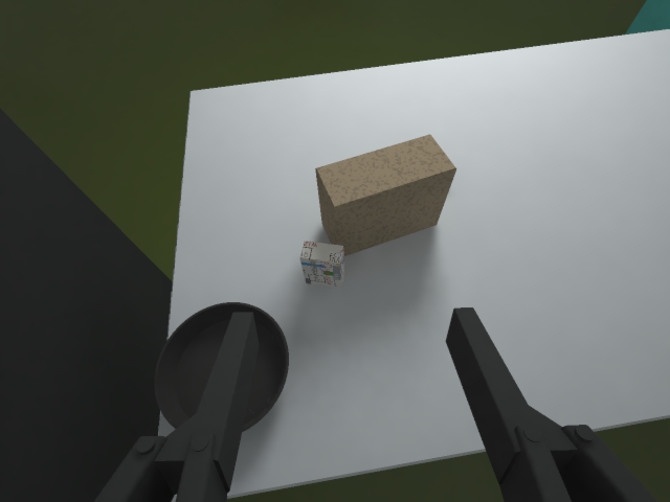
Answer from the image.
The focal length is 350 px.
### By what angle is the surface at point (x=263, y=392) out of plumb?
About 90°.

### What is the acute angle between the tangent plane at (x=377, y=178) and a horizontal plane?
About 0°.

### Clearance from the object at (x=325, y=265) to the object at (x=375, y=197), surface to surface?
About 14 mm.

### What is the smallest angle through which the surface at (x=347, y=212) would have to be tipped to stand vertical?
About 0°.

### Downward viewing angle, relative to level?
About 59°.

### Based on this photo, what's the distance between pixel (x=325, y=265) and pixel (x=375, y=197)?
About 76 mm.

